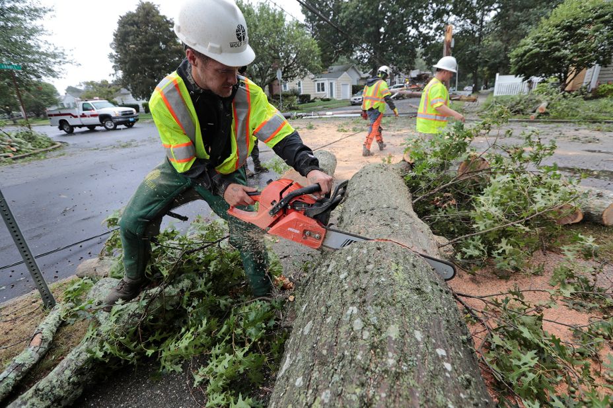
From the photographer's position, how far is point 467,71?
3972 centimetres

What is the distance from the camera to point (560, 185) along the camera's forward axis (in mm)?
2518

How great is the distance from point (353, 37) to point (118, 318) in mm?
43385

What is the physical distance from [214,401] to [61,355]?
1281 millimetres

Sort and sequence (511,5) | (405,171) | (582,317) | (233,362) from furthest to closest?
(511,5) > (405,171) > (582,317) > (233,362)

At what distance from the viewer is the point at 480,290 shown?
96.7 inches

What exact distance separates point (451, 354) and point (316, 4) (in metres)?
52.5

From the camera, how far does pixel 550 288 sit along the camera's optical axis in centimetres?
242

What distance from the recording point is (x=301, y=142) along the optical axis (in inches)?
83.9

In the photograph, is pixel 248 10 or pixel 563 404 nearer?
pixel 563 404

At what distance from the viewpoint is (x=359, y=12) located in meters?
37.8

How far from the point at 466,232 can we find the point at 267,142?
7.11 ft

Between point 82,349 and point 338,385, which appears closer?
point 338,385

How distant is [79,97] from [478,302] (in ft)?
218

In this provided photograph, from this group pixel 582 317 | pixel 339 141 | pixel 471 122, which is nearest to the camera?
pixel 582 317

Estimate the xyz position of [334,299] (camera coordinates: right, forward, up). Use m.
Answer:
(0.13, 1.39, -0.45)

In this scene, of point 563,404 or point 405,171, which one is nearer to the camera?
point 563,404

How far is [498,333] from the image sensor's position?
182cm

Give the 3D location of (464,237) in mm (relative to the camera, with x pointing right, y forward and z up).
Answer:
(1260, 2385, -267)

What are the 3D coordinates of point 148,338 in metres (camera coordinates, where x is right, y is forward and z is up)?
(-1.01, 1.91, -0.86)

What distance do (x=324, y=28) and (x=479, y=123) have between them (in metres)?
45.7

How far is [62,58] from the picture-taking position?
41.3 ft

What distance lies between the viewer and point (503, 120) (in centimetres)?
326
